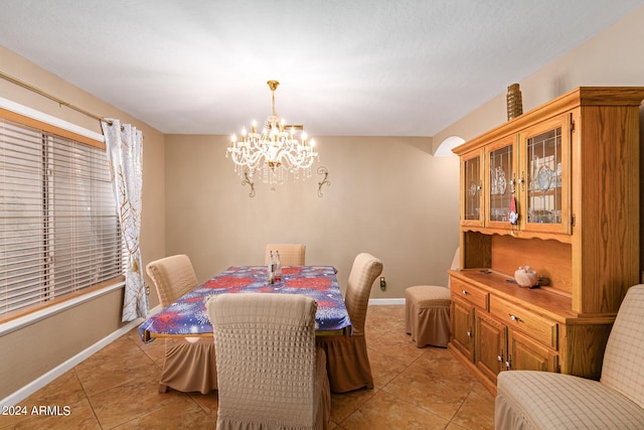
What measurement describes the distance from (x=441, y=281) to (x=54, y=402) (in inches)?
169

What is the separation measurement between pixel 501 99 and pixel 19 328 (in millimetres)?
4364

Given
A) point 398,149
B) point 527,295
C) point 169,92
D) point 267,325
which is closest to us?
point 267,325

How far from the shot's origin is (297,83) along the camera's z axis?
2619 millimetres

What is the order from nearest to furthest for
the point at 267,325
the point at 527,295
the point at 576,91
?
the point at 267,325 < the point at 576,91 < the point at 527,295

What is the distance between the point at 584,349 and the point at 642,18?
72.3 inches

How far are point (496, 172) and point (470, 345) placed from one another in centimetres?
145

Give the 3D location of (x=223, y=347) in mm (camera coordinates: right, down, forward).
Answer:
(-467, 632, 1434)

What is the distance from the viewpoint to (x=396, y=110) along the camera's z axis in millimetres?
3311

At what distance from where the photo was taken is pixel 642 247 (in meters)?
1.71

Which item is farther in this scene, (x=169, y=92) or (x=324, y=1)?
(x=169, y=92)

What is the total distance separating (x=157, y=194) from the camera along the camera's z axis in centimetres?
411

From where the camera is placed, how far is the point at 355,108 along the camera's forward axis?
10.6 feet

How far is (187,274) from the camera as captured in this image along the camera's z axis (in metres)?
2.58

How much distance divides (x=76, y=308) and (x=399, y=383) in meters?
2.86

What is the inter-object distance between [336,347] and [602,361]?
155 centimetres

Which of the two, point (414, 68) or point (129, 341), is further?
point (129, 341)

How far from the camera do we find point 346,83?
2.63 m

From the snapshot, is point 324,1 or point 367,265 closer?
point 324,1

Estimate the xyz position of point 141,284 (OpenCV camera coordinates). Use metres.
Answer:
(-2.01, 0.77, 3.35)

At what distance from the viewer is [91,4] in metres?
1.64

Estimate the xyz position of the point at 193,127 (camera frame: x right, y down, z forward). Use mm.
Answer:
(-1688, -1152, 3965)

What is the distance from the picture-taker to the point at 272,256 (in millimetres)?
2822
